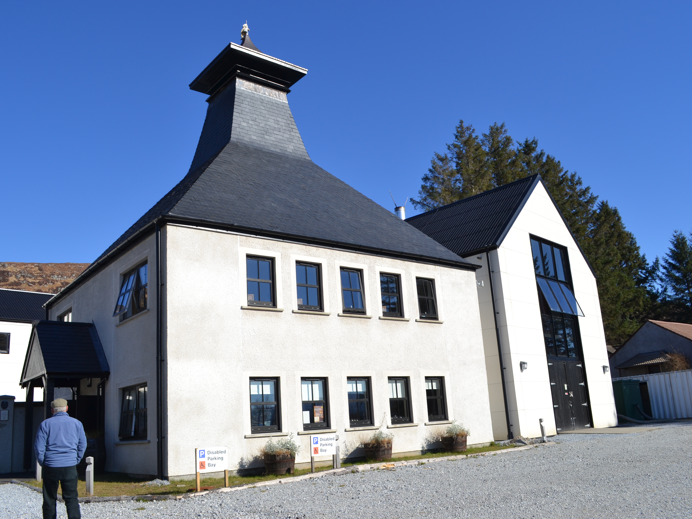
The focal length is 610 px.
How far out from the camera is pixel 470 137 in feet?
162

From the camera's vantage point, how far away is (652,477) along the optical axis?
1068 cm

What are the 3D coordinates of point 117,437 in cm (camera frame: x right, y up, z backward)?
(-590, -459, -1575)

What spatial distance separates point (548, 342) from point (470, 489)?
15.0 meters

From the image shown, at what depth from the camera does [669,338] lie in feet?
134

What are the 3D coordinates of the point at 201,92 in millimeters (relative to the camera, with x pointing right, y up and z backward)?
(-5816, 6744, -24679)

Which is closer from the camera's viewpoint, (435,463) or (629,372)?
(435,463)

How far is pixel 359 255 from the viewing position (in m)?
18.1

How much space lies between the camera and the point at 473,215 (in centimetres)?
2615

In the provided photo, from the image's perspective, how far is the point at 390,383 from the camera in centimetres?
1779

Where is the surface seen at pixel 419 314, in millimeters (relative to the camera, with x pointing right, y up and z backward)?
(2281, -1725, -19139)

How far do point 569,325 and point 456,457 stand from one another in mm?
11898

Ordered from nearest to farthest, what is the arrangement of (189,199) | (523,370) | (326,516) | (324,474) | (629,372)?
(326,516) < (324,474) < (189,199) < (523,370) < (629,372)

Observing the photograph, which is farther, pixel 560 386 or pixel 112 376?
pixel 560 386

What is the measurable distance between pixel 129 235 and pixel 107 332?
3211 millimetres

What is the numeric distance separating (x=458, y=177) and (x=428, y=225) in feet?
69.4

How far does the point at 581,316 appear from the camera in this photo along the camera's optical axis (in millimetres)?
26690

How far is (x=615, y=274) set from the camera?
49.0 m

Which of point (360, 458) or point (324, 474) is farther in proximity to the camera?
point (360, 458)

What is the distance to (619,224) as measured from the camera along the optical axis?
5653cm

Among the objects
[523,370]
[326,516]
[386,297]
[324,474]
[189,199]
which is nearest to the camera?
[326,516]

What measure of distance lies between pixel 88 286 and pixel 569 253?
65.6 ft

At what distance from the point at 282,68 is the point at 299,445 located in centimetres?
1484
